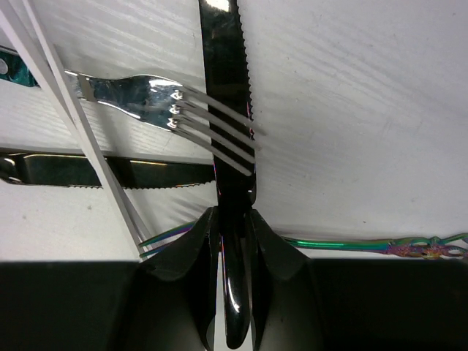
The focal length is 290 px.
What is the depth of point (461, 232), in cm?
16.5
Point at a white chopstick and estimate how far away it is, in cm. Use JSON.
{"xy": [80, 129], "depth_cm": 13.7}
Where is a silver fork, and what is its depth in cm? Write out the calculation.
Location: (156, 100)
Endpoints: (156, 126), (176, 81)
Size in pixels = √((176 − 156)² + (126 − 81)²) = 49 px
True size ≈ 2.3 cm
Distance = focal length × true size ÷ size in pixels = 290 × 2.3 ÷ 49 = 13.6 cm
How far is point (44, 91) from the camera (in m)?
0.130
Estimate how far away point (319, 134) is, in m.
0.139
